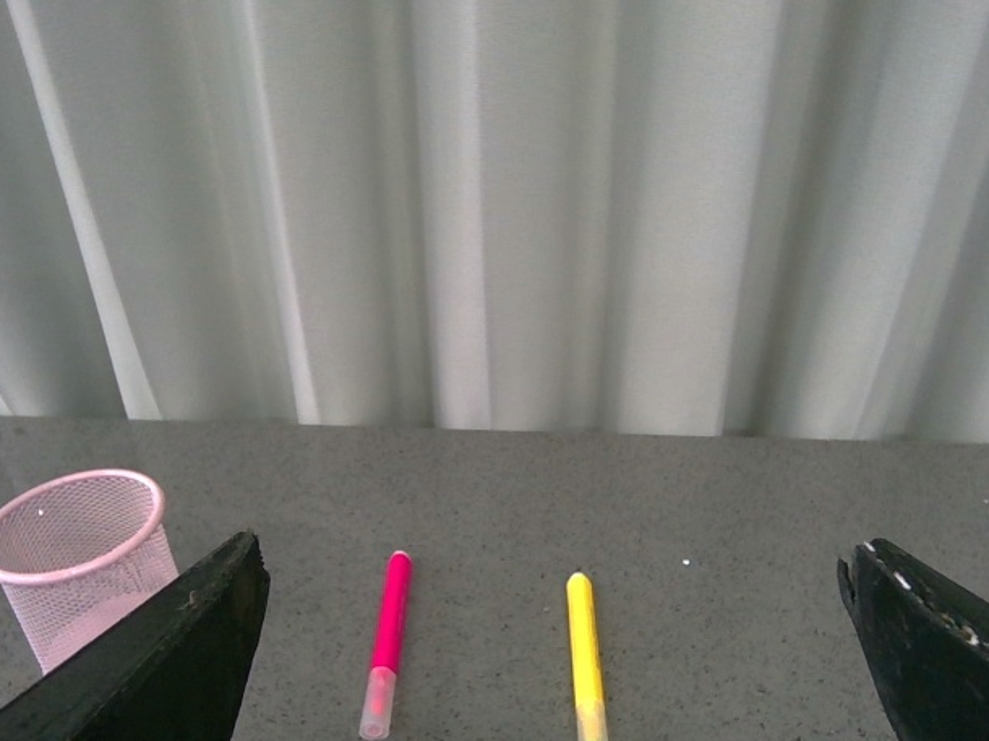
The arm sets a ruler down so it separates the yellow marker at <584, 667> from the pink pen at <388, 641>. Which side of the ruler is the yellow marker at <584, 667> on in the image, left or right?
right

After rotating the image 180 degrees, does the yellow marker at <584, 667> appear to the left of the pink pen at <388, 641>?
yes

